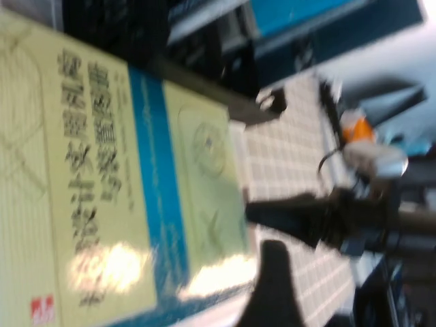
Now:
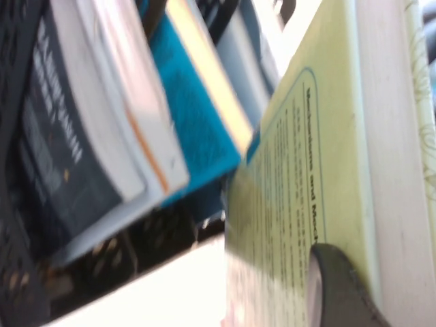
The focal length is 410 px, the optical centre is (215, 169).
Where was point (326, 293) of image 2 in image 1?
on the gripper
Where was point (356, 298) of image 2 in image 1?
on the gripper
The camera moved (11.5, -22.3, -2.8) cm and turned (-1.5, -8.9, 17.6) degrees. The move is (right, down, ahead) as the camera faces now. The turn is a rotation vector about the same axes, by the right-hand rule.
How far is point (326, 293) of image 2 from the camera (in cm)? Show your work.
In image 1: it moves with the camera, so can't triangulate
Estimated depth ≈ 8.2 cm
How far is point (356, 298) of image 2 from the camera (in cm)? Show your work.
In image 1: it moves with the camera, so can't triangulate
Estimated depth ≈ 8.1 cm
